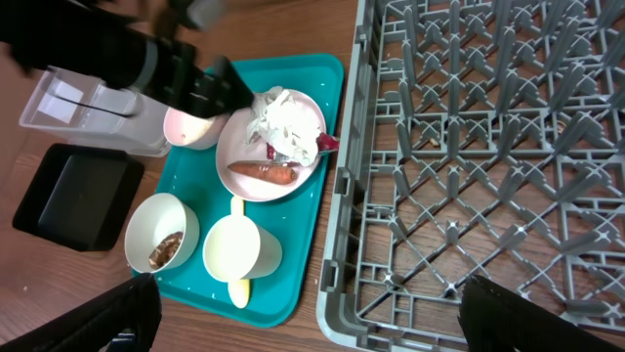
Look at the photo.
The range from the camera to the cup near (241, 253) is 371 millimetres.
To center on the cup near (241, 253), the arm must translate left.
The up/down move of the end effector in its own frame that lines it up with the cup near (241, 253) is 167 millimetres down.
